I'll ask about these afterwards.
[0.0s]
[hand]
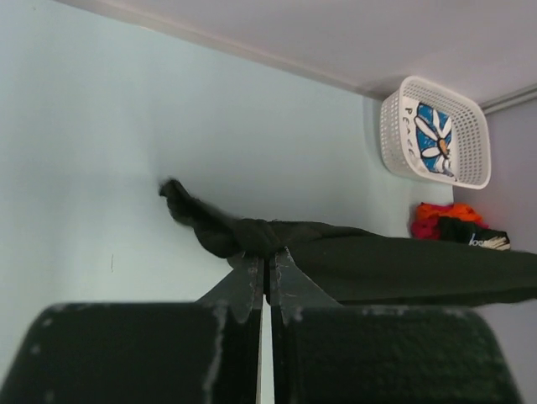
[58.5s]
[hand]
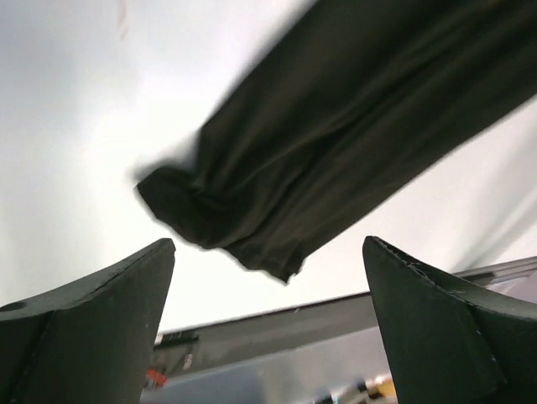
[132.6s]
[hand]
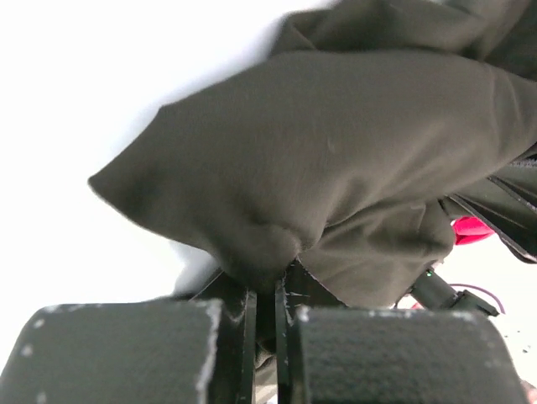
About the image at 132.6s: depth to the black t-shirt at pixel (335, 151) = 10.5 cm
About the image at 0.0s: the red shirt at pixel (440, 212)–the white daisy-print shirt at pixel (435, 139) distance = 19.6 cm
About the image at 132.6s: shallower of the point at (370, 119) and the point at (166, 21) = the point at (166, 21)
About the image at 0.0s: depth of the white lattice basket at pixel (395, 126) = 73.2 cm
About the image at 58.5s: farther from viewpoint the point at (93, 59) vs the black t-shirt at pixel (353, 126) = the black t-shirt at pixel (353, 126)
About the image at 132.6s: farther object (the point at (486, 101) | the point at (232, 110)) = the point at (486, 101)
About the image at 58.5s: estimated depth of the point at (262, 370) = 54.5 cm
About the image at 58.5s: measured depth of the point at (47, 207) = 20.5 cm
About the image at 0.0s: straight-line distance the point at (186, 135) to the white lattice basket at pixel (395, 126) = 45.9 cm
